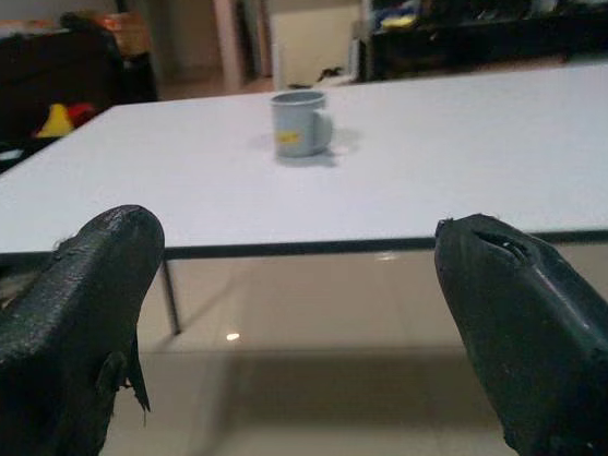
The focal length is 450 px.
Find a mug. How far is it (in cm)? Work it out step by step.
Pixel: (302, 126)
Edges: (274, 125), (331, 121)
Span in pixels = √((331 - 274)² + (125 - 121)²) = 57 px
Physical span ≈ 7.8 cm
Depth = focal length · physical span / span in pixels = 450 · 7.8 / 57 = 61.6 cm
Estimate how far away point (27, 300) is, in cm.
6.3
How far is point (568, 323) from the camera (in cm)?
6.4
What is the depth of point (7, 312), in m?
0.06
